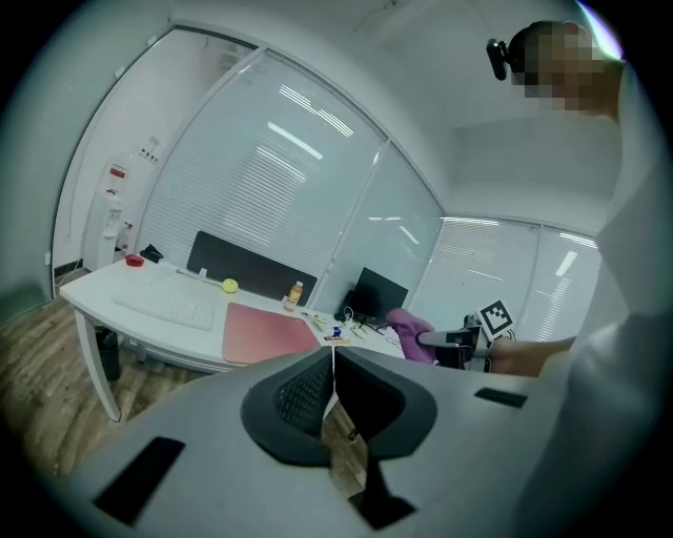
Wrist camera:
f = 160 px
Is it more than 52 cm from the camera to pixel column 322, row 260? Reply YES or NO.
YES.
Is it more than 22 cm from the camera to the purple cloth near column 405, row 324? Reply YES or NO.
YES.
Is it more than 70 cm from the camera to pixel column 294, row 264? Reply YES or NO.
YES.
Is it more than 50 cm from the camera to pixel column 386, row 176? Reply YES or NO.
YES.
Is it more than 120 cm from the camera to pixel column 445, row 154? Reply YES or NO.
YES.
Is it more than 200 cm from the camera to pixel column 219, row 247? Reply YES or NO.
NO.
